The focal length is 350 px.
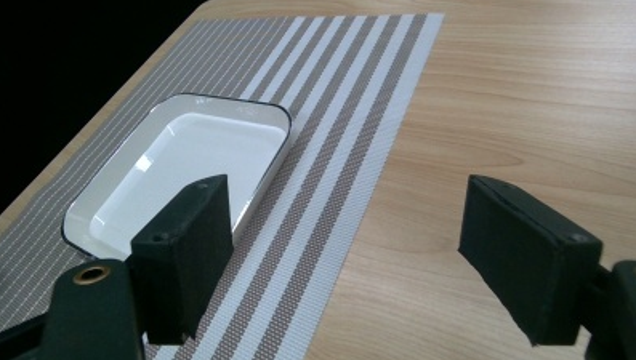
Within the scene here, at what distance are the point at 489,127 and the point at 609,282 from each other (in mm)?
172

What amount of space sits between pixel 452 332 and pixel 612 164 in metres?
0.12

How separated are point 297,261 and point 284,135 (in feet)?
0.34

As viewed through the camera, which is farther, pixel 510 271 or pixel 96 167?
pixel 96 167

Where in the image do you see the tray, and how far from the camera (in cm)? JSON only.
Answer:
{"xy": [180, 168], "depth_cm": 28.2}

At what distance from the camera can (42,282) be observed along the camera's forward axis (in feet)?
0.84

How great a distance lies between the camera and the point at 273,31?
36.0 cm

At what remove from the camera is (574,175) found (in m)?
0.18

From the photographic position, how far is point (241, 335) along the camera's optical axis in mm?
190

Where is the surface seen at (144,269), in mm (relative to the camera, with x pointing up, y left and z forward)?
(-17, 33, 66)

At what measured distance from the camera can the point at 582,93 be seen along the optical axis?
8.33 inches

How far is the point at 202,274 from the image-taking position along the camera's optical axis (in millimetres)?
78

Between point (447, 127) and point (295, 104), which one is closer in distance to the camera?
point (447, 127)

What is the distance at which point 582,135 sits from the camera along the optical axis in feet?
0.65

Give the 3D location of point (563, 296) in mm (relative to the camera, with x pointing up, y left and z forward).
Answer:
(-23, -47, 67)

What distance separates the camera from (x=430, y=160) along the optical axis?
217mm

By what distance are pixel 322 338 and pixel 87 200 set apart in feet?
0.72

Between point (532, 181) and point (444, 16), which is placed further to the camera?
point (444, 16)
